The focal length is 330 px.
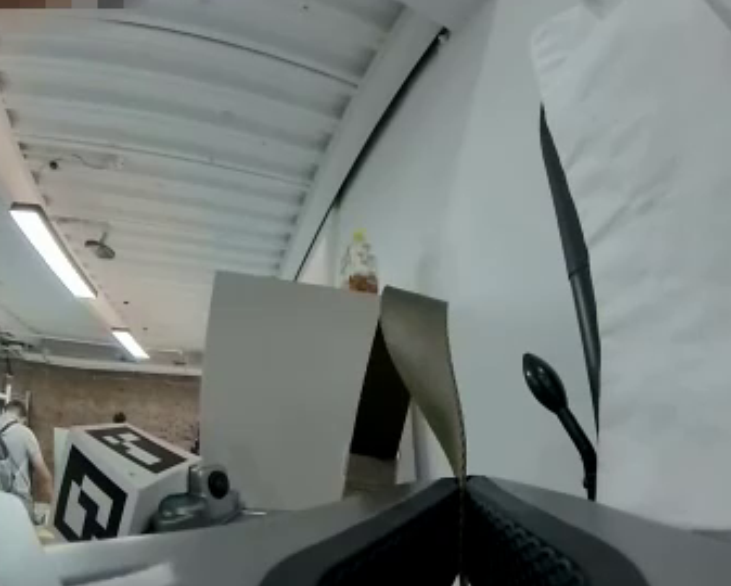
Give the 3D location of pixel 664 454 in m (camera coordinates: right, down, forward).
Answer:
(0.079, 0.045, 0.058)

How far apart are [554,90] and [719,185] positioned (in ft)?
0.421

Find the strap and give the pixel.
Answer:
[419, 359]

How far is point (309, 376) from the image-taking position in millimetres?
613

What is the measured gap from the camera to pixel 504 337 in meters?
0.479

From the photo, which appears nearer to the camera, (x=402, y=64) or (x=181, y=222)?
(x=402, y=64)

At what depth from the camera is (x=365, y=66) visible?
1280mm

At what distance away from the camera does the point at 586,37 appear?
12.9 centimetres

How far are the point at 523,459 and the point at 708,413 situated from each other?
1.389 ft

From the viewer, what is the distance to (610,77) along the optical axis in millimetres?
103

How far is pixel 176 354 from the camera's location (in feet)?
14.299

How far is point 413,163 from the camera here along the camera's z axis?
37.35 inches

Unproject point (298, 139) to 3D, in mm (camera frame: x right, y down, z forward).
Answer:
(-366, -772, 1671)

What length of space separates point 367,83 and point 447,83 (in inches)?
21.00

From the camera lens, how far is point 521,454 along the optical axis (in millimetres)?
399

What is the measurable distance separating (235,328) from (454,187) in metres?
0.530

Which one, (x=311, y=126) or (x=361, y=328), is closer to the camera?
(x=361, y=328)

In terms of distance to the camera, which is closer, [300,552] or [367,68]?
[300,552]
